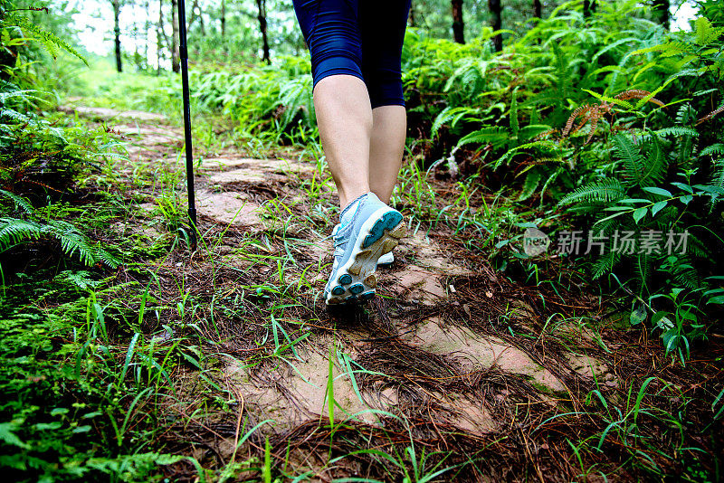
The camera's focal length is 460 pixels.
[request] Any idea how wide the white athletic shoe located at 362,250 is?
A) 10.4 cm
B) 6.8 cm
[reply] A) 10.4 cm
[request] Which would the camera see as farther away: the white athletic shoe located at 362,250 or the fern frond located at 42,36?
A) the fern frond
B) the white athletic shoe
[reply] A) the fern frond
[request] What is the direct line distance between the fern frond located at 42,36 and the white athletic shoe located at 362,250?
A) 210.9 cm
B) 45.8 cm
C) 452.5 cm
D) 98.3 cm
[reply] D) 98.3 cm
